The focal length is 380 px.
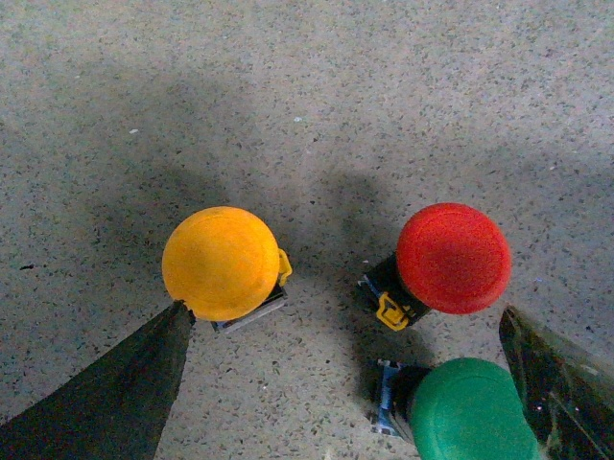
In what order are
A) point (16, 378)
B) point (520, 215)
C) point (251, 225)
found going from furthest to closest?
point (520, 215) → point (16, 378) → point (251, 225)

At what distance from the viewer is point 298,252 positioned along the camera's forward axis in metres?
0.20

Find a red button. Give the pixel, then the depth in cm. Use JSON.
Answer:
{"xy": [453, 258], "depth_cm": 12.3}

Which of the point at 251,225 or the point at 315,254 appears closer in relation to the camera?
the point at 251,225

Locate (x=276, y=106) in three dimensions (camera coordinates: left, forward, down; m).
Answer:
(0.018, 0.228, -0.077)

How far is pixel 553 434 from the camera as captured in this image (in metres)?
0.08

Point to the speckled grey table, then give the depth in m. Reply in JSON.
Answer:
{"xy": [317, 116], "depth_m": 0.226}

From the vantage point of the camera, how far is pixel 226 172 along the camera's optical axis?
214 millimetres

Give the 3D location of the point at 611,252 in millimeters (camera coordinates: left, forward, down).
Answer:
(-162, 202, 9)

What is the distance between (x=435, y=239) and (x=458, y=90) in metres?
0.15

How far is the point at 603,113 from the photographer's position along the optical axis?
0.23 metres

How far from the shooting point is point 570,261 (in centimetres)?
20.0

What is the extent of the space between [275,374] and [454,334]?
0.292ft

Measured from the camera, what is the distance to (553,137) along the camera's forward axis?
0.23 m

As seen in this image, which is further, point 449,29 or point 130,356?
point 449,29

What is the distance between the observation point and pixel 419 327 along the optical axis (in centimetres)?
18.9

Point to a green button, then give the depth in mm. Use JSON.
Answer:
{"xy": [470, 410], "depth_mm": 102}

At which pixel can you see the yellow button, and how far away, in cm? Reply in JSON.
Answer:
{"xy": [221, 262], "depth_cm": 11.8}

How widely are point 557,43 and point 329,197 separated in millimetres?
193

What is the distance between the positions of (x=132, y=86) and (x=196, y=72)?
39mm

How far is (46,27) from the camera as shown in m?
0.25
